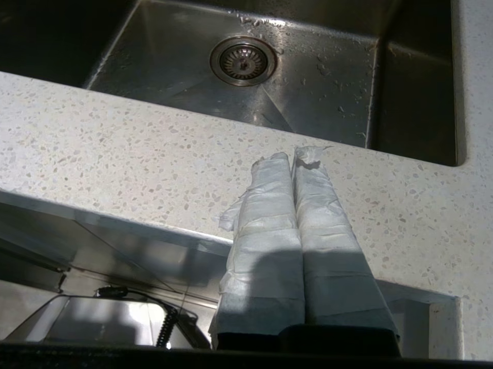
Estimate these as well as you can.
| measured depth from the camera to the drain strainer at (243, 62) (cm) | 59.3 |
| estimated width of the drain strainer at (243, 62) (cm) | 11.7 |
